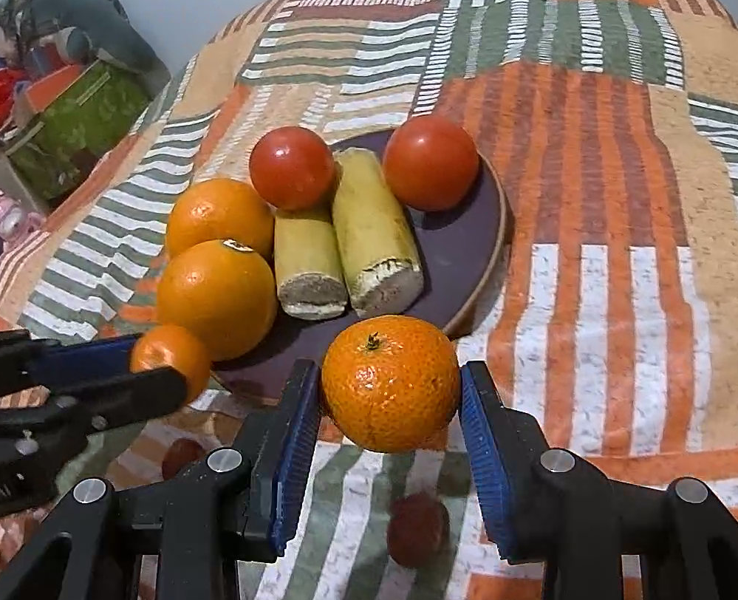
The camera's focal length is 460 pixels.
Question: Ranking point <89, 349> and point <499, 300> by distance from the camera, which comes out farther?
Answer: Point <499, 300>.

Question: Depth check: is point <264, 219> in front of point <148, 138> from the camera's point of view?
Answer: Yes.

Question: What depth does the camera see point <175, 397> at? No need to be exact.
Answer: 0.16m.

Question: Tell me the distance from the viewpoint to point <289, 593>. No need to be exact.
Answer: 0.15m.

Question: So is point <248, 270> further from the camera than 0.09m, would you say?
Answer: Yes.

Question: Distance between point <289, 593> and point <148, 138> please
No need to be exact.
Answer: 0.49m.

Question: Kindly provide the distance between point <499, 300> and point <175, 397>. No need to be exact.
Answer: 0.14m.

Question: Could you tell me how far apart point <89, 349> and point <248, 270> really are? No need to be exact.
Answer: 0.08m.

